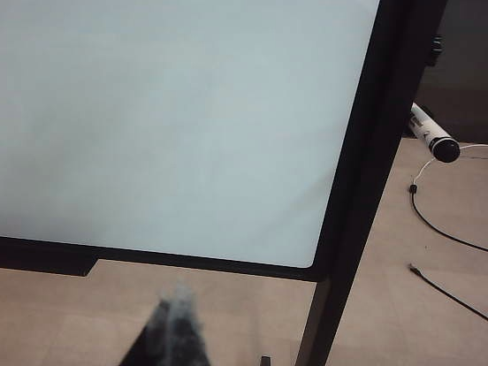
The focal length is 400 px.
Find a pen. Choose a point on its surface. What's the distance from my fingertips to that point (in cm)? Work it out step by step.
Where the fingertips would meet: pixel (172, 309), depth ≈ 9.6 cm
Pen: pixel (432, 133), depth ≈ 26.1 cm
Ahead = object depth − fingertip depth = 26.1 − 9.6 = 16.5 cm
Right of the fingertips ≈ 15.2 cm
Down from the fingertips ≈ -5.0 cm
Straight-line distance = √(ahead² + right² + down²) = √(16.5² + 15.2² + (-5.0)²) = 23.0 cm
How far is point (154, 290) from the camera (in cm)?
115.6
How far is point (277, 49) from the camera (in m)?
0.284
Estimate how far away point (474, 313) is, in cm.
115.1
